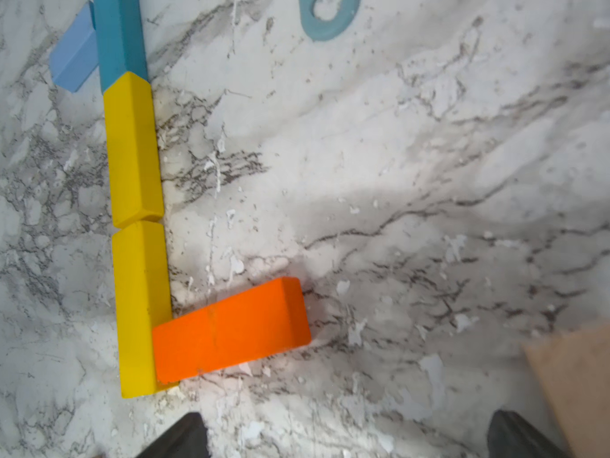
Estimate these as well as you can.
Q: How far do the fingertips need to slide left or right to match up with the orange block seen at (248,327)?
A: 4.2 cm left
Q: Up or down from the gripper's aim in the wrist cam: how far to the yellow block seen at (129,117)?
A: 8.0 cm up
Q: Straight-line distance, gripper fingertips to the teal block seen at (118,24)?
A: 26.7 cm
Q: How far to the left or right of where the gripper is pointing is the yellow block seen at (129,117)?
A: 13.2 cm left
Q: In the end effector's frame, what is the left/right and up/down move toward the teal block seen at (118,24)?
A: 15.0 cm left, 13.0 cm up
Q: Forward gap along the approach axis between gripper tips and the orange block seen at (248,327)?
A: 4.3 cm
